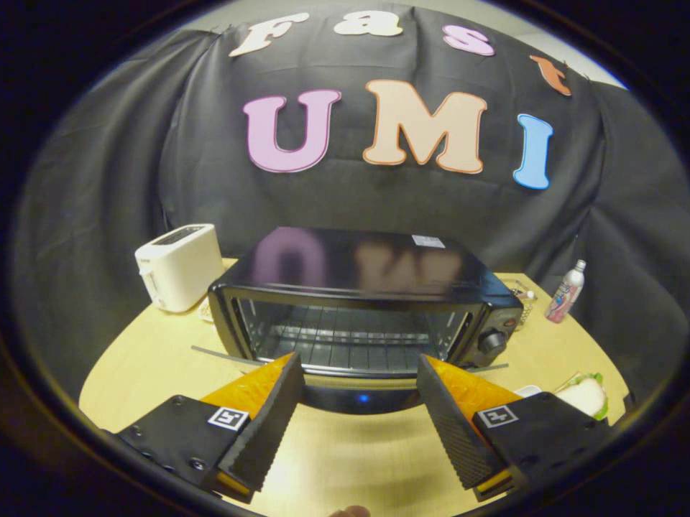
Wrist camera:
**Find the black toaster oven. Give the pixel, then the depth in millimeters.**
column 366, row 287, 215mm

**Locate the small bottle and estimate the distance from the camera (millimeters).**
column 566, row 291, 403mm

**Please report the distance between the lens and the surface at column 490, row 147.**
The camera is 529mm from the surface at column 490, row 147.

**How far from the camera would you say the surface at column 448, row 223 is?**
Roughly 661mm.

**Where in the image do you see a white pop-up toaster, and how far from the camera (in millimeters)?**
column 178, row 266, 381mm

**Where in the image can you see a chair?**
This image doesn't seem to have a chair in it.

